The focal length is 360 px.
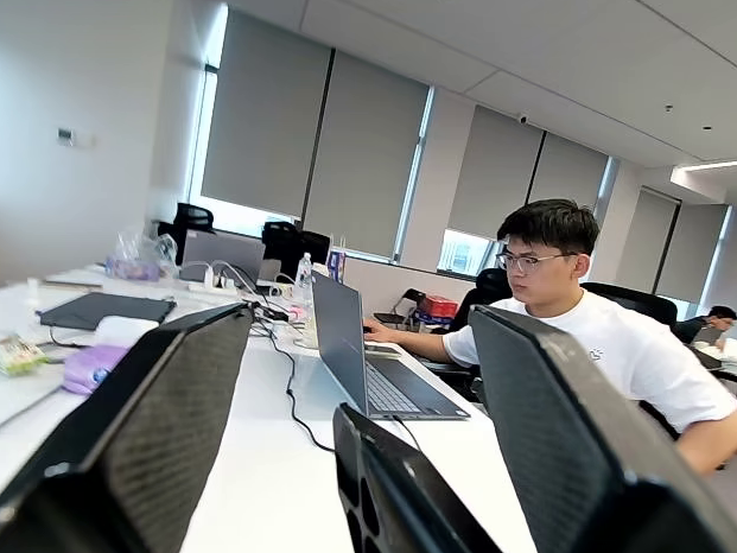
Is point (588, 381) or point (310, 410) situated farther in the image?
point (310, 410)

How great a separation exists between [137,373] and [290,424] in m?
0.490

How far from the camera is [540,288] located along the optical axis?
831 millimetres

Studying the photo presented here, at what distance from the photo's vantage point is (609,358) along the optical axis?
78.2cm

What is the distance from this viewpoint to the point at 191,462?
0.223 ft

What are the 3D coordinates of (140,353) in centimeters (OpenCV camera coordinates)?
(-4.1, 1.4, 6.4)

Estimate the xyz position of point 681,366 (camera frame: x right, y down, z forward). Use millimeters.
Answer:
(651, 187, 729)

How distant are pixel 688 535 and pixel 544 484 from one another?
0.025 meters

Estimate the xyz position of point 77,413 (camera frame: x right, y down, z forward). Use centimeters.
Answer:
(-4.4, 2.1, 5.3)

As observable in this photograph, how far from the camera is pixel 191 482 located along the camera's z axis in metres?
0.068

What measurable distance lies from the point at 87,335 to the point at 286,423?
43.1 centimetres

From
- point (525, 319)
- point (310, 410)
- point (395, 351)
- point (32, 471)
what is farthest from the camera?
point (395, 351)

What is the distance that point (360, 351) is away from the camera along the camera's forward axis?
1.901ft

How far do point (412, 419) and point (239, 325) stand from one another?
1.835 ft

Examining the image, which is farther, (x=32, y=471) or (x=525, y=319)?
(x=525, y=319)

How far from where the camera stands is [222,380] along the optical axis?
8.2cm

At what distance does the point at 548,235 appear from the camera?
798 millimetres

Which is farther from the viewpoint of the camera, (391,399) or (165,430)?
(391,399)

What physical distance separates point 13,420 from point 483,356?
1.685ft

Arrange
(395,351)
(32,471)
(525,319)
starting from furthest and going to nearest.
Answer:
(395,351) > (525,319) > (32,471)

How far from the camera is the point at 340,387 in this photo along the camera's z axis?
67.3 centimetres

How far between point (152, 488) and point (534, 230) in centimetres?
86.5

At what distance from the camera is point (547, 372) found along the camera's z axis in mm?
61
